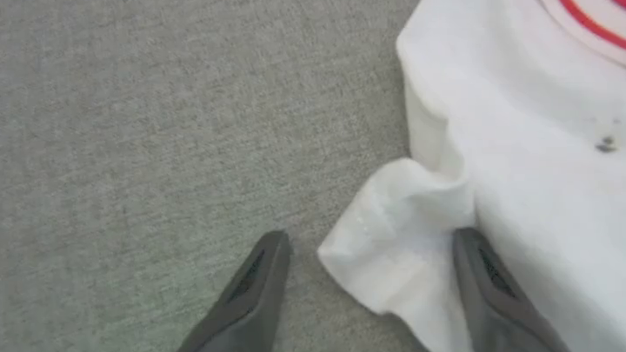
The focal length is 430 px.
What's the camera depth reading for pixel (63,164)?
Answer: 12.9 cm.
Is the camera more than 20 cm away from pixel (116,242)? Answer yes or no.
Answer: No.
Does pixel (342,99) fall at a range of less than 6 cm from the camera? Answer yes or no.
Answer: No.
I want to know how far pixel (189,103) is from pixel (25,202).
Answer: 5.4 cm.
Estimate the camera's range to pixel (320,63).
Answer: 13.1 cm.
